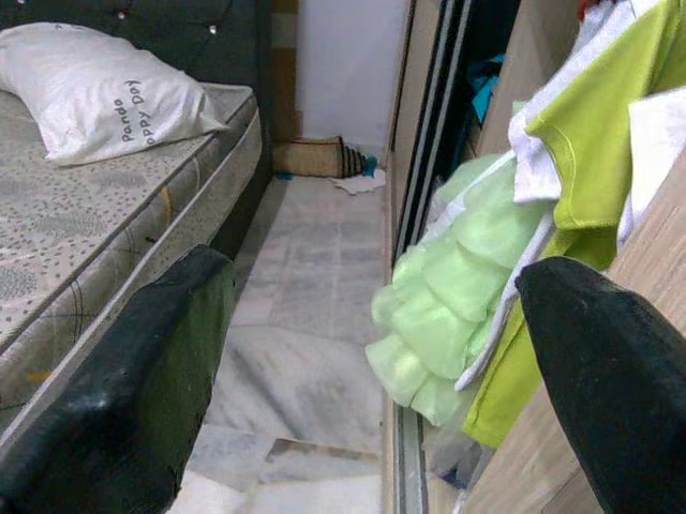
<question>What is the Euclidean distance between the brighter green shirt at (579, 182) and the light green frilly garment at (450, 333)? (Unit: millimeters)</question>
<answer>I'd say 266 millimetres.</answer>
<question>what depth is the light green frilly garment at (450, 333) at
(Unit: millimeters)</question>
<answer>Somewhere near 589 millimetres.</answer>
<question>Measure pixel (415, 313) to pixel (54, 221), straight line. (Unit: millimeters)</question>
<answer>About 595 millimetres, straight-line.</answer>
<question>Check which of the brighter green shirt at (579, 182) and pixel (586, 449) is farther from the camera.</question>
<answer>Farther: the brighter green shirt at (579, 182)</answer>
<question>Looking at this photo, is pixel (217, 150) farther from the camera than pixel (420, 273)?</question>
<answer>yes</answer>
